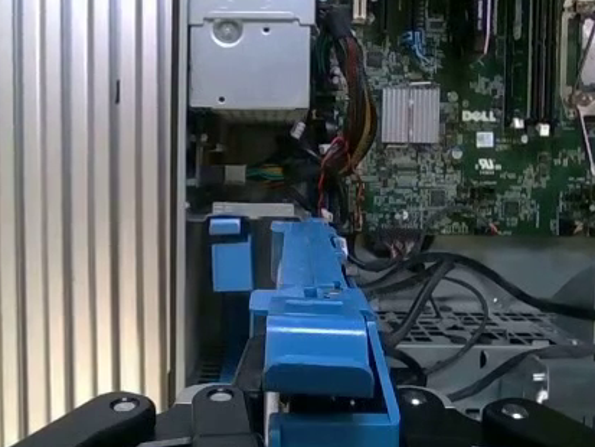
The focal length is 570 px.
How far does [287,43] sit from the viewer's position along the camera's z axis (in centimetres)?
29.1

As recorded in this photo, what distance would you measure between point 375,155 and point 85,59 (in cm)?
24.3

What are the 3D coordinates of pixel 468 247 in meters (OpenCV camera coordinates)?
(0.137, 0.018, 0.469)

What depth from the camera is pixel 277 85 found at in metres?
0.29

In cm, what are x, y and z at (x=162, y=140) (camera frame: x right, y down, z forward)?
(-11.0, -6.7, 45.2)

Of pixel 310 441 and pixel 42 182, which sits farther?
pixel 42 182

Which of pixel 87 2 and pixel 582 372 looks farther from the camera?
pixel 87 2

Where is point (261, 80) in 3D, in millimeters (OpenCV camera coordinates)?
(-19, -74, 292)

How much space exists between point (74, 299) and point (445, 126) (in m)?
0.33

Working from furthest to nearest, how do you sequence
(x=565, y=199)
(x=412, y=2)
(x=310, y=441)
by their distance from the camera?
(x=565, y=199)
(x=412, y=2)
(x=310, y=441)

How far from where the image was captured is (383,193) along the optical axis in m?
0.45

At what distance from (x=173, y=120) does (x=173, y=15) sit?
0.175 feet

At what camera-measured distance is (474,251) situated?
0.47 meters

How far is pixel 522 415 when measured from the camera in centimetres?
10.7

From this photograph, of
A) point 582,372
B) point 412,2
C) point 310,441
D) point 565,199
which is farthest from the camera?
point 565,199

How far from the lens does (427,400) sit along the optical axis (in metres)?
0.11

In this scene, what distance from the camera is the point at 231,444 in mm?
92

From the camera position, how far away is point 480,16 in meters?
0.37

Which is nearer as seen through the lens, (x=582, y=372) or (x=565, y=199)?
(x=582, y=372)

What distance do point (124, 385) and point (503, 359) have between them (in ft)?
0.96

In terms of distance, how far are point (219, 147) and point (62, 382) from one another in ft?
0.84

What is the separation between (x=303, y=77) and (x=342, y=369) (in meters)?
0.22

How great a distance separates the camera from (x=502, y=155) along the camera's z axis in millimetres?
451
